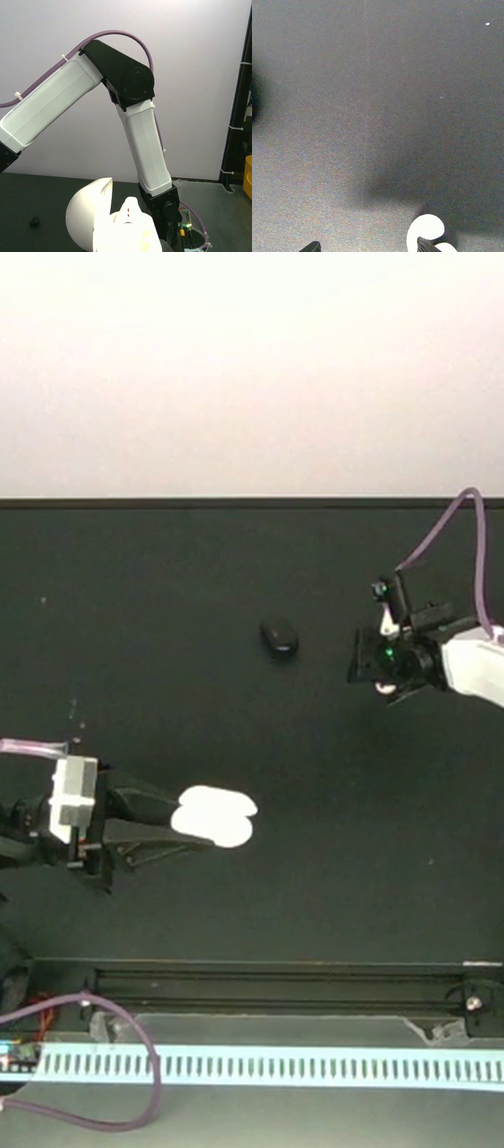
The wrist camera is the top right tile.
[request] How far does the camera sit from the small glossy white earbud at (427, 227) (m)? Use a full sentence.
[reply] Measured from the camera, the small glossy white earbud at (427, 227) is 0.121 m away.
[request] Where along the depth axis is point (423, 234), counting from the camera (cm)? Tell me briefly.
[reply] Along the camera's viewing axis, point (423, 234) is 12.0 cm out.
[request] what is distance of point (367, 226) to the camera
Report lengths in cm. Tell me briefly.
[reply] Looking through the camera, point (367, 226) is about 13.0 cm away.
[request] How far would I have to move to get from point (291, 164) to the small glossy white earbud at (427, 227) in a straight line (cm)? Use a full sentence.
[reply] A string stretched from point (291, 164) to the small glossy white earbud at (427, 227) would measure 9.0 cm.
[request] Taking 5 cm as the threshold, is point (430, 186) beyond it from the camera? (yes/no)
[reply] Yes
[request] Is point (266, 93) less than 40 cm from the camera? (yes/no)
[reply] Yes
